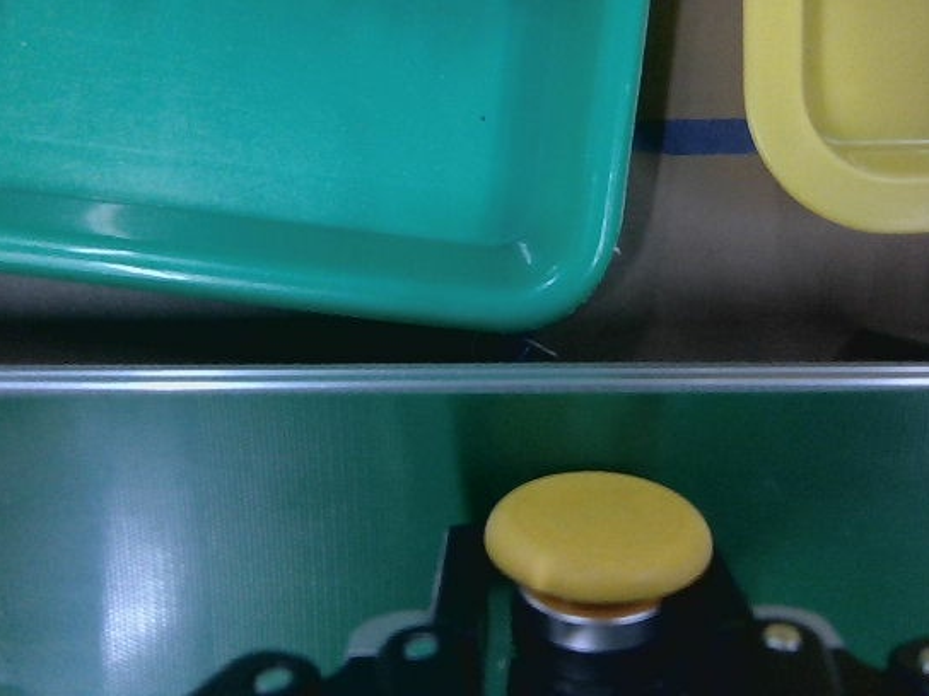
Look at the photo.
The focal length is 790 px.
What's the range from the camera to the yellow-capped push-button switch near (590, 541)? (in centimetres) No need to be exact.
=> 13 centimetres.
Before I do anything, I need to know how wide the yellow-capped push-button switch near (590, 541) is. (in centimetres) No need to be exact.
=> 4 centimetres.
